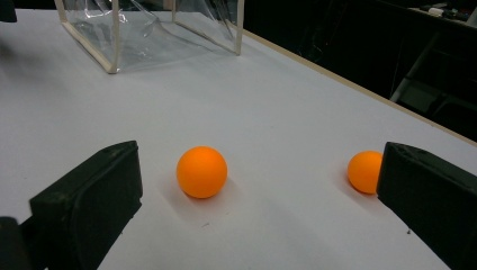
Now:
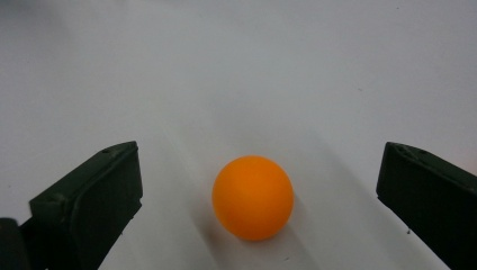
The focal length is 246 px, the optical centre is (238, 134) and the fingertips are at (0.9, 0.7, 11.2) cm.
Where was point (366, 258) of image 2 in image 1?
[279, 212]
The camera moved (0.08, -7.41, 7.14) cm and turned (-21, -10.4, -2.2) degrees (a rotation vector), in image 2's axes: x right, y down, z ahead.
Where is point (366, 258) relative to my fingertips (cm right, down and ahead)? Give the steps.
Same point in image 1: (279, 212)
Lens distortion: small
With the camera's turn undone = (279, 212) rotated by (21, 10.4, 2.2) degrees = (323, 123)
Disparity in y = 123 - 258 = -135 px
Pixels from centre = 123 - 134 = -11 px
Depth = (focal length * move down - pixels from centre * move ahead) / disparity = (246 * (-7.41) - (-11) * 7.14) / (-135) = (-1822.86 - (-78.54)) / (-135) = -1744.32 / (-135) = 12.9 cm
Right of the camera = (x - centre x) * depth / focal length = (366 - 238) * 12.9 / 246 = 6.7 cm
Down from the camera = (y - centre y) * depth / focal length = (258 - 134) * 12.9 / 246 = 6.5 cm
From the fingertips = (right, down, depth) - fingertips = (6.7, 6.5, 12.9) - (0.9, 0.7, 11.2) = (5.8, 5.8, 1.7) cm
Between the fingers? no
